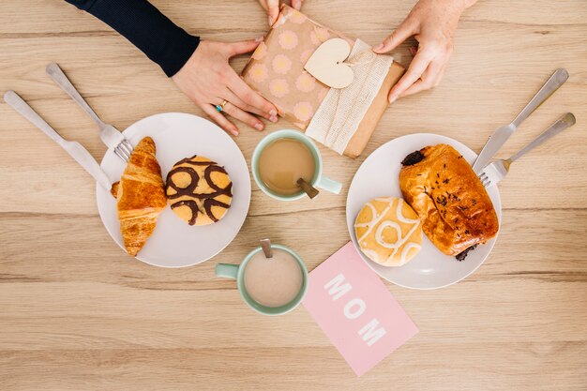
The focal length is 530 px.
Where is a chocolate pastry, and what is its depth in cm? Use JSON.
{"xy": [447, 199], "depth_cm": 64.9}
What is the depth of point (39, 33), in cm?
70.9
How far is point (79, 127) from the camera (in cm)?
71.2
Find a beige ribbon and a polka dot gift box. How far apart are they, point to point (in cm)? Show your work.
Beige ribbon: pixel (350, 99), depth ≈ 69.4 cm
Polka dot gift box: pixel (306, 89), depth ≈ 69.8 cm
Gap across the image ≈ 6.0 cm
Depth gap = 69.8 - 69.4 = 0.4 cm
Total distance = sqrt(gap across the image^2 + depth gap^2) = sqrt(6.0^2 + 0.4^2) = 6.0 cm
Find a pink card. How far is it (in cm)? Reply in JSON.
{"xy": [356, 309], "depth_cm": 69.7}
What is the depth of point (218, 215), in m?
0.655
